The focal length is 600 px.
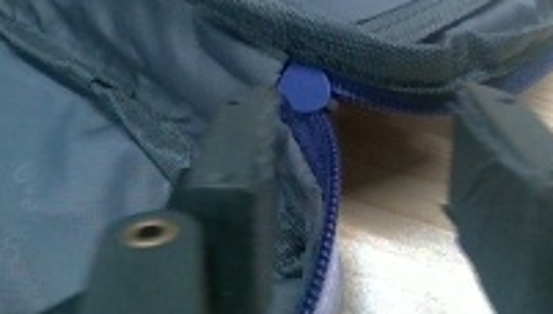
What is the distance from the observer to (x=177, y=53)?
0.507 feet

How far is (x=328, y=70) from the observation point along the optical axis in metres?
0.128

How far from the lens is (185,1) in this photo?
0.479ft

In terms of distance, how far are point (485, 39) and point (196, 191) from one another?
8.3 centimetres

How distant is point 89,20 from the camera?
0.182m

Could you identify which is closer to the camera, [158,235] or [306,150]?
[158,235]

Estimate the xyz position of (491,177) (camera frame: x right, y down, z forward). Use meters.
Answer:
(0.030, 0.003, 0.083)

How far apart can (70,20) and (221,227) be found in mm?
140

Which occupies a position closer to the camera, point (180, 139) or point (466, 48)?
point (466, 48)

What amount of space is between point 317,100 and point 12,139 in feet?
0.340

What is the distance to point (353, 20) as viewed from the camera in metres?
0.129

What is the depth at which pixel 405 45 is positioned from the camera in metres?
0.122

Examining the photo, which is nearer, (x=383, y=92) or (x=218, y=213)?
(x=218, y=213)

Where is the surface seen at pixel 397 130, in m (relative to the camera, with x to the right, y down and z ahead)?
(0.035, -0.008, 0.168)

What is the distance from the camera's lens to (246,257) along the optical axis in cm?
7.4

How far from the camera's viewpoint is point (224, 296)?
7.6 cm

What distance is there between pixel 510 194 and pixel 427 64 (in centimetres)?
5.2

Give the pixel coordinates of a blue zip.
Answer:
(323, 169)
